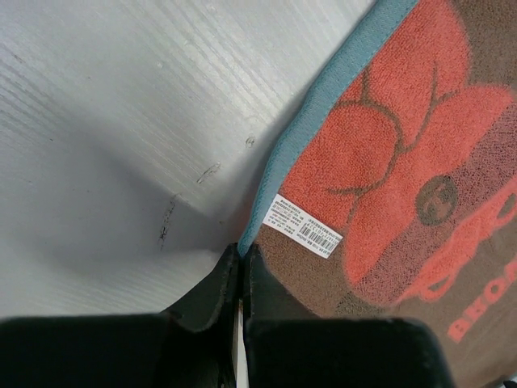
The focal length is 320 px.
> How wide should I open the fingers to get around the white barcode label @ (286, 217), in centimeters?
1.6
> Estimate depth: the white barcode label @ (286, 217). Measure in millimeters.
158
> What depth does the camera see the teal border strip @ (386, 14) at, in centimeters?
13.4
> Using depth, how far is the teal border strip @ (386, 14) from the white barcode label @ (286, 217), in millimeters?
101
